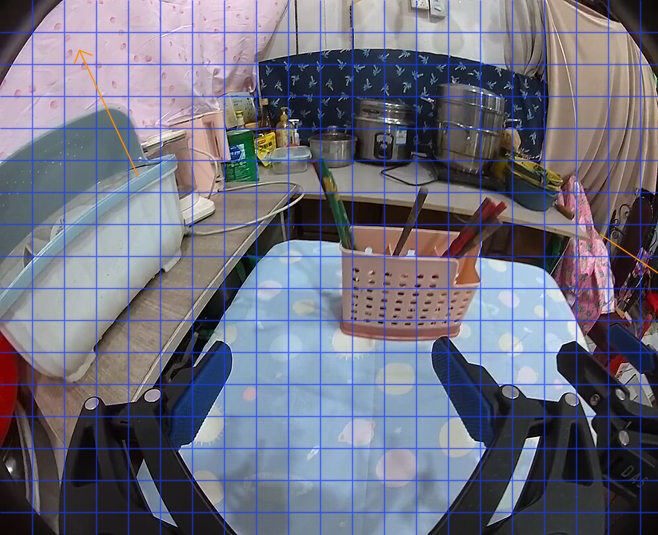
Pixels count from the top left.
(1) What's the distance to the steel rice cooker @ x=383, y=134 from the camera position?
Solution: Approximately 82.7 cm.
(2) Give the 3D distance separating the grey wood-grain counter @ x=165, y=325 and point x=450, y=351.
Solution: Approximately 34.9 cm.
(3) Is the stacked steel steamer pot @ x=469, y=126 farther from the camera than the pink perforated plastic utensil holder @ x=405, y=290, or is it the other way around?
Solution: The stacked steel steamer pot.
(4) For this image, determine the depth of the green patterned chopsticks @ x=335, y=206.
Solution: Approximately 26.0 cm.
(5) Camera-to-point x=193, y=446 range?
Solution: Approximately 21.8 cm.
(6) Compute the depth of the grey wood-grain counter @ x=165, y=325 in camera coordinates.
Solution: Approximately 29.4 cm.
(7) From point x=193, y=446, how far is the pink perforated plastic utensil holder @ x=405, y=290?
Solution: Approximately 33.0 cm.
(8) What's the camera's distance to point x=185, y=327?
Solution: Approximately 30.2 cm.
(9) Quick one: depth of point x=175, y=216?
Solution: Approximately 36.0 cm.
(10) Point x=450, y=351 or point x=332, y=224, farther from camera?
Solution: Point x=332, y=224.
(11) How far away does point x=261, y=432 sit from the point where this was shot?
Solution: Approximately 24.5 cm.
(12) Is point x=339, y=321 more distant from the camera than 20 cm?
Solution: Yep.
